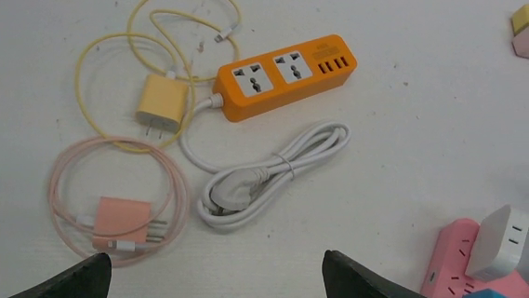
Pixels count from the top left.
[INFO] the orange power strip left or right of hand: Right.
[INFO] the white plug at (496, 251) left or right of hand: Right.
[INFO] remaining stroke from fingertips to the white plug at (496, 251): 9 centimeters.
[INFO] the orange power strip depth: 36 centimeters.
